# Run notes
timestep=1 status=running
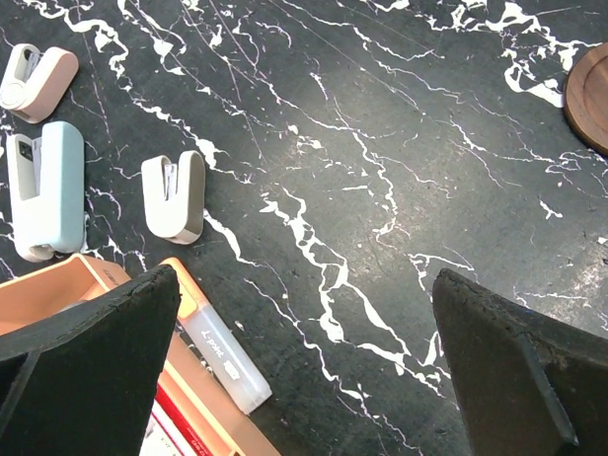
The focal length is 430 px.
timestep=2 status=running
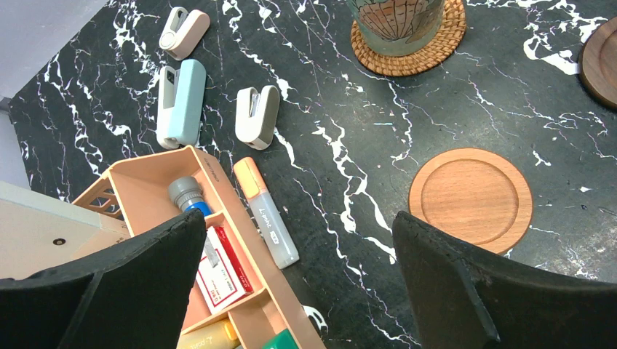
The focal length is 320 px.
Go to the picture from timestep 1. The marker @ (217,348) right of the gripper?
No

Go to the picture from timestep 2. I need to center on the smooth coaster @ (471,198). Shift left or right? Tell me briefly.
Right.

